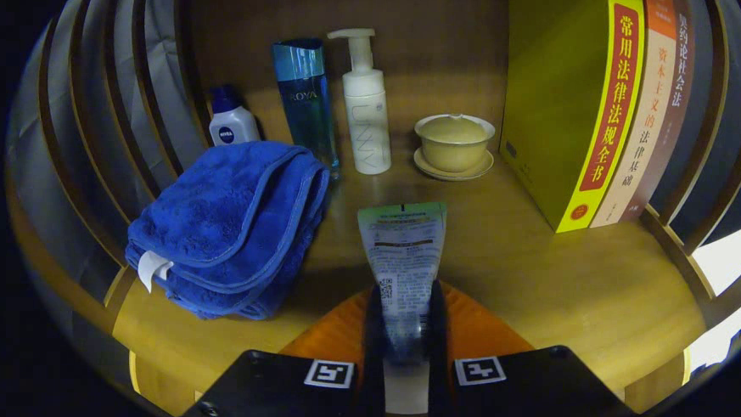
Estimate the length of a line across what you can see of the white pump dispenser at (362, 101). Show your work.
True span ~ 4.5 cm
Opposite edges: (344, 105), (385, 96)
Apparent span = sqrt((385 - 344)**2 + (105 - 96)**2) = 42 px
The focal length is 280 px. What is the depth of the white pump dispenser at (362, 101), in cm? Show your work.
Distance from the camera = focal length * true span / apparent span = 280 * 4.5 / 42 = 30.0 cm
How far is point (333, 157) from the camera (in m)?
0.319
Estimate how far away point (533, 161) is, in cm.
26.4
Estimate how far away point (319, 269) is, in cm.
21.1
